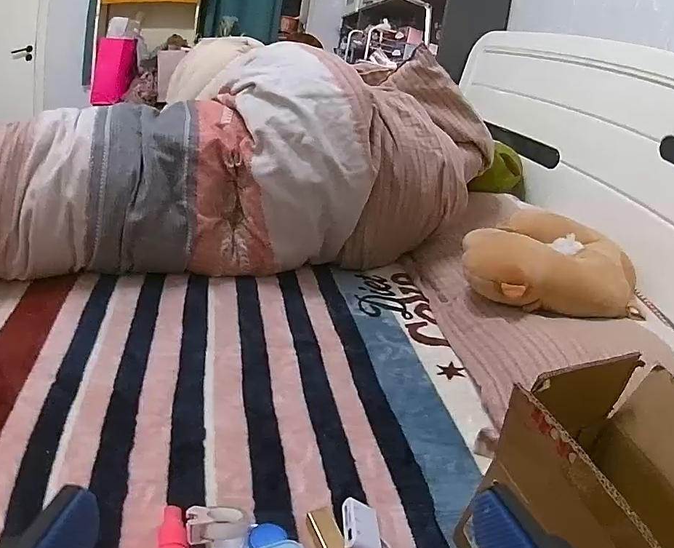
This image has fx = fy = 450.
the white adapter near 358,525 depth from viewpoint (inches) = 11.8
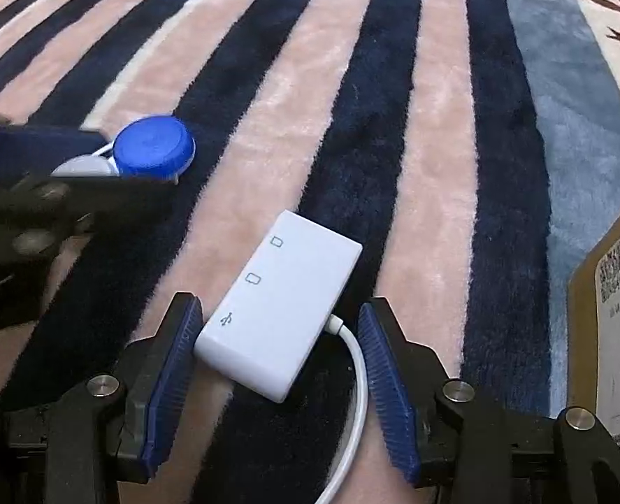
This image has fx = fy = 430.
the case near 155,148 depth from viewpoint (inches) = 5.6
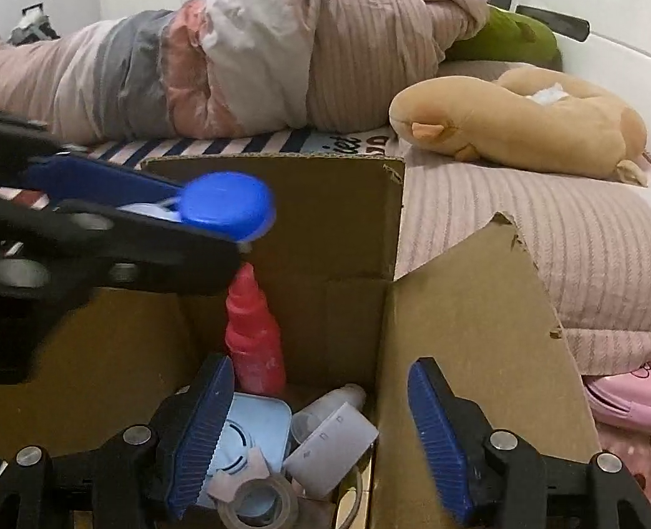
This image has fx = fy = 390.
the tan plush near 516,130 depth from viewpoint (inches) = 13.8
